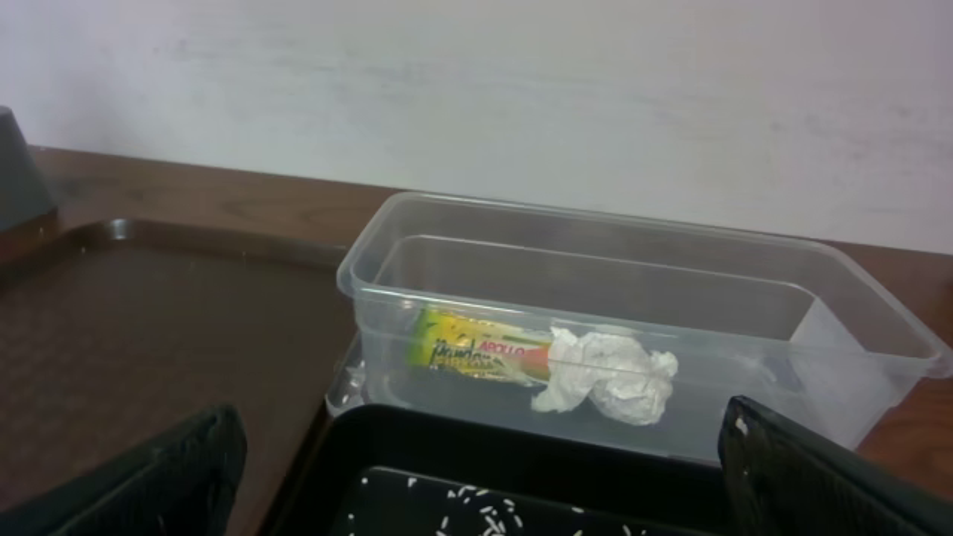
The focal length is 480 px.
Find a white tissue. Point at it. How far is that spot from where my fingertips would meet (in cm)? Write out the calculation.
Where the fingertips would meet: at (471, 443), depth ~ 9.5 cm
White tissue: at (603, 369), depth ~ 26.0 cm
Forward = object depth - fingertip depth = 26.0 - 9.5 = 16.5 cm
Right of the fingertips ~ 7.1 cm
Down from the fingertips ~ 2.1 cm
Total distance = sqrt(forward**2 + right**2 + down**2) = sqrt(16.5**2 + 7.1**2 + 2.1**2) = 18.1 cm
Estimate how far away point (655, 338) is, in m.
0.244
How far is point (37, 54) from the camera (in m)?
0.594
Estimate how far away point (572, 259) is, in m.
0.360
